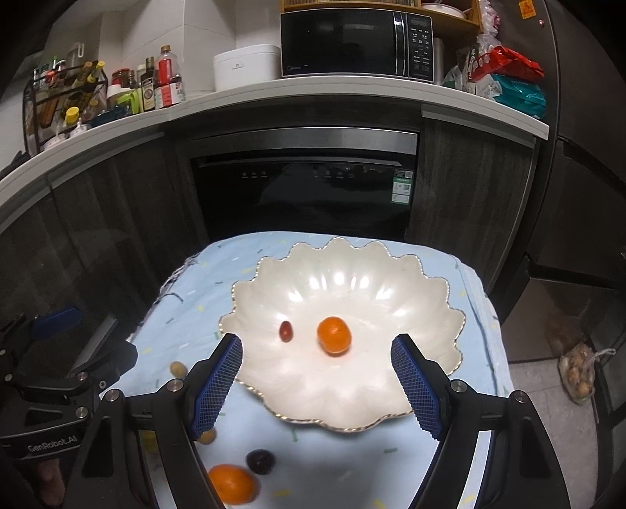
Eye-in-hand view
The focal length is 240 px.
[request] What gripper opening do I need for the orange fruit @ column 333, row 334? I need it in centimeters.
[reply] My estimate is 3.7 cm.
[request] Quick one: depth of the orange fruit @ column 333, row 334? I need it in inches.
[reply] Maybe 10.5 in.
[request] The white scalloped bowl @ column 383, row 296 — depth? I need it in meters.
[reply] Estimated at 0.347 m.
